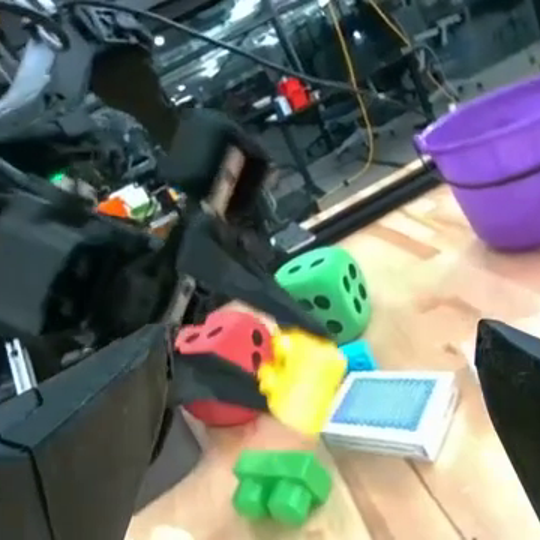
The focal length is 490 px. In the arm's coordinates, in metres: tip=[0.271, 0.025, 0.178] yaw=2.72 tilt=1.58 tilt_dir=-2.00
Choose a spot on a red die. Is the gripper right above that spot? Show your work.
Red die: pixel (231, 336)
Going straight down, the gripper lands: below the image
Offset right in the image ≈ -0.128 m
Offset up in the image ≈ 0.295 m
Image right, in the arm's axes = (cos(yaw), sin(yaw)) = (cos(2.72), sin(2.72)) = (-0.912, 0.409)
Image up, in the arm's axes = (-sin(yaw), cos(yaw)) = (-0.409, -0.912)
Move = offset right × image right + offset up × image up = -0.128 × (-0.912, 0.409) + 0.295 × (-0.409, -0.912) = (-0.004, -0.321) m
Target = tip + move = (0.271, 0.025) + (-0.004, -0.321) = (0.267, -0.296) m
Distance to move = √((-0.004)² + (-0.321)²) = 0.321 m
Lined up (within 0.02 m)? 0.321 ≥ 0.02, so no
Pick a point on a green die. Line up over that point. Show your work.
Green die: pixel (321, 278)
Going straight down, the gripper lands: below the image
Offset right in the image ≈ -0.036 m
Offset up in the image ≈ 0.336 m
Image right, in the arm's axes = (cos(yaw), sin(yaw)) = (cos(2.72), sin(2.72)) = (-0.912, 0.409)
Image up, in the arm's axes = (-sin(yaw), cos(yaw)) = (-0.409, -0.912)
Move = offset right × image right + offset up × image up = -0.036 × (-0.912, 0.409) + 0.336 × (-0.409, -0.912) = (-0.105, -0.321) m
Target = tip + move = (0.271, 0.025) + (-0.105, -0.321) = (0.166, -0.296) m
Distance to move = √((-0.105)² + (-0.321)²) = 0.338 m
Lined up to begin with (within 0.02 m)? 0.338 ≥ 0.02, so no
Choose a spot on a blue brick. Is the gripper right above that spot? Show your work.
Blue brick: pixel (360, 362)
Going straight down, the gripper lands: below the image
Offset right in the image ≈ -0.033 m
Offset up in the image ≈ 0.256 m
Image right, in the arm's axes = (cos(yaw), sin(yaw)) = (cos(2.72), sin(2.72)) = (-0.912, 0.409)
Image up, in the arm's axes = (-sin(yaw), cos(yaw)) = (-0.409, -0.912)
Move = offset right × image right + offset up × image up = -0.033 × (-0.912, 0.409) + 0.256 × (-0.409, -0.912) = (-0.075, -0.247) m
Target = tip + move = (0.271, 0.025) + (-0.075, -0.247) = (0.196, -0.222) m
Distance to move = √((-0.075)² + (-0.247)²) = 0.258 m
Lined up (within 0.02 m)? 0.258 ≥ 0.02, so no
